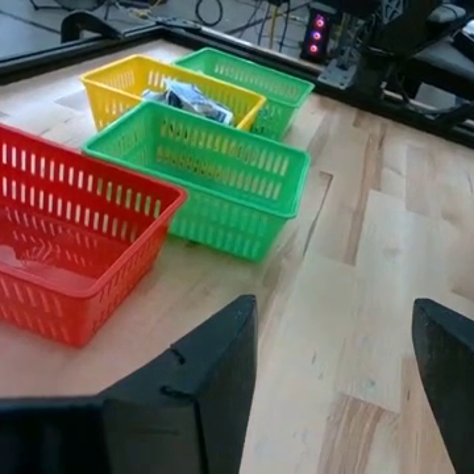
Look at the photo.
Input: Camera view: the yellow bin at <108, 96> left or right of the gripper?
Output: left
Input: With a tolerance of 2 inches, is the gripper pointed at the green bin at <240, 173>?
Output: no
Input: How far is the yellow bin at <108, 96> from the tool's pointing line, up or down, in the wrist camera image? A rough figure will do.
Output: up: 2 inches
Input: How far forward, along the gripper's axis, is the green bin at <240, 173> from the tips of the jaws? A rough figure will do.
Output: 11 inches
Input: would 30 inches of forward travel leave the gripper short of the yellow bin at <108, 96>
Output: no
